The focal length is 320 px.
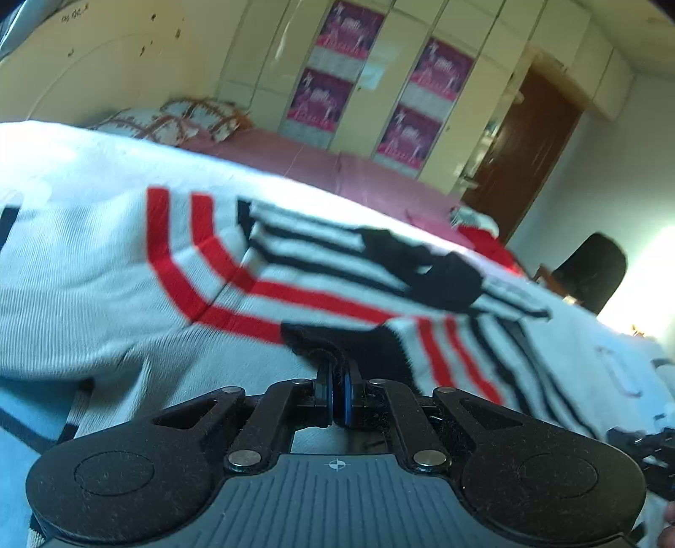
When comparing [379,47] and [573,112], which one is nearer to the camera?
[379,47]

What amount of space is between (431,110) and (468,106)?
0.327 m

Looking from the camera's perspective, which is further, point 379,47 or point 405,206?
point 379,47

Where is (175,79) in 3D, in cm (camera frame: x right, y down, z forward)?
(-85.6, -114.5, 124.6)

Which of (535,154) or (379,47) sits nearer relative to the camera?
(379,47)

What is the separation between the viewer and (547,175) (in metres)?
2.839

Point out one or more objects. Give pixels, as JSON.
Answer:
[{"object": "white knit sweater", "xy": [106, 270]}]

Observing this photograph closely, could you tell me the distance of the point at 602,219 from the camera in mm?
2153

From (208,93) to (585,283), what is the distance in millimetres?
3312

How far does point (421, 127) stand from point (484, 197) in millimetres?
1289

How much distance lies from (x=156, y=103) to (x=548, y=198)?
3.720 meters

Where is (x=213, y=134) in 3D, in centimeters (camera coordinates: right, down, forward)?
(-56.6, -73.9, 126.0)

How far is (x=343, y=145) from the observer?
229.1 cm

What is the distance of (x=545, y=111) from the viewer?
239.3 centimetres

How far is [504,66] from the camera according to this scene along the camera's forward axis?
1798 millimetres

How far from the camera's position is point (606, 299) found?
1.923m

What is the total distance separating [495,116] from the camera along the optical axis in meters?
2.464

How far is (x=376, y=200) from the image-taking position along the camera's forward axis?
45.46 inches
